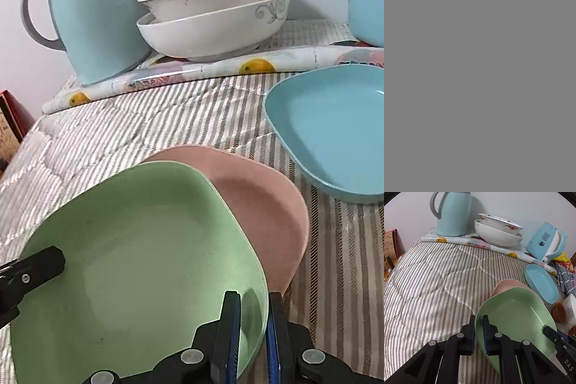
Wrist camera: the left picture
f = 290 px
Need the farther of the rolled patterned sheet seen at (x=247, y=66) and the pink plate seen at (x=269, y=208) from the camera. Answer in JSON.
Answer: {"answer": "rolled patterned sheet"}
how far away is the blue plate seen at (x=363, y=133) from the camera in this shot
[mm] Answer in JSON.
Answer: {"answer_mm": 200}
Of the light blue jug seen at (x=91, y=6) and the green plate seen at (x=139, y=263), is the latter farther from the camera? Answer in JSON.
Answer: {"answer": false}
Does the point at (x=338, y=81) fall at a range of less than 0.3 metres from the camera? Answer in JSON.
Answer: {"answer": true}
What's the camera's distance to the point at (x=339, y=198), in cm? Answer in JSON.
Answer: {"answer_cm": 16.9}
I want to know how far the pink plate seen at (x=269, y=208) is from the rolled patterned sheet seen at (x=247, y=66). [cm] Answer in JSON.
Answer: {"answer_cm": 18.7}
